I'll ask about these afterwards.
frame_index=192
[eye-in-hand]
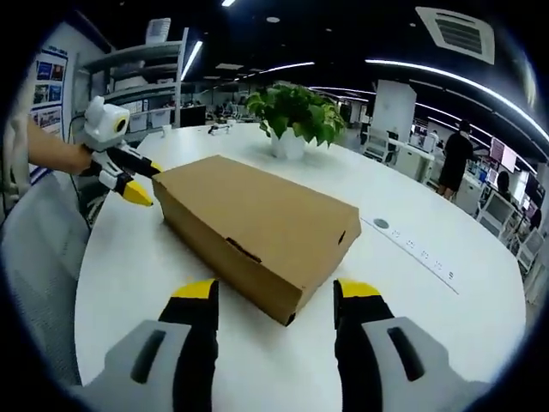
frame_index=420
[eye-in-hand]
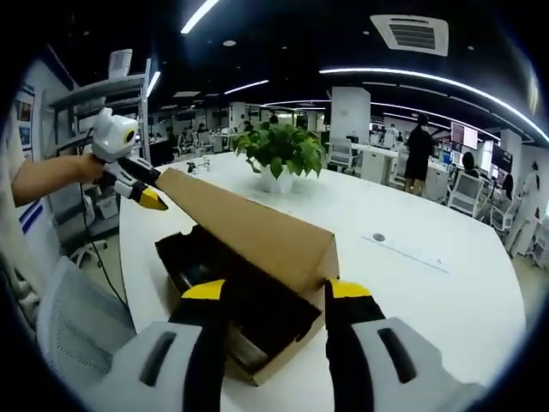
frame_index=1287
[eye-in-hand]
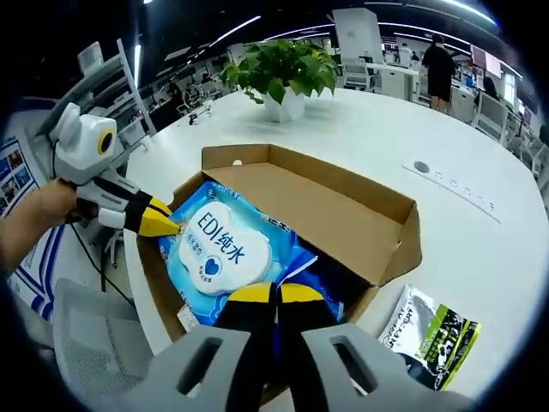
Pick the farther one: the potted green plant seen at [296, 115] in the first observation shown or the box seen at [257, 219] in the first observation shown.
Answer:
The potted green plant.
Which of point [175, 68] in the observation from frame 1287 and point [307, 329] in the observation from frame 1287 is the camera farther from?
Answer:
Point [175, 68] in the observation from frame 1287.
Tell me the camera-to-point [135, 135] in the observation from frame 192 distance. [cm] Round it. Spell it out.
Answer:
One hundred sixty-three centimetres.
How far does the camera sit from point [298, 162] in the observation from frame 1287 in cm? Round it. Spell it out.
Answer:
Thirty-three centimetres.
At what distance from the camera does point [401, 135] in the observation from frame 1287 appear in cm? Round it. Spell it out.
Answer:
Thirty-nine centimetres.
